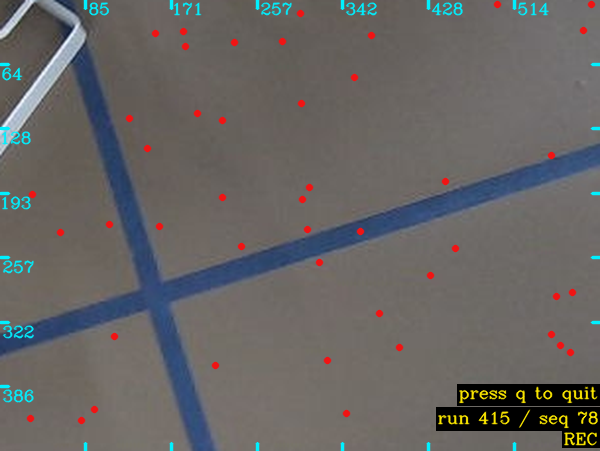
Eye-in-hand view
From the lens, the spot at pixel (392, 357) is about 39.2 centimeters away.
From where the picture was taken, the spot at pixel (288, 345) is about 39.2 centimeters away.
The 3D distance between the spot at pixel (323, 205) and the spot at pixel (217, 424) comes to 10.5 centimeters.
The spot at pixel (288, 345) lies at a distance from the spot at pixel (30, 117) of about 15.7 centimeters.
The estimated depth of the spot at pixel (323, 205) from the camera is 40.5 centimeters.
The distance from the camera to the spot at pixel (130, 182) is 40.6 centimeters.
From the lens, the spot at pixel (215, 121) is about 41.3 centimeters away.
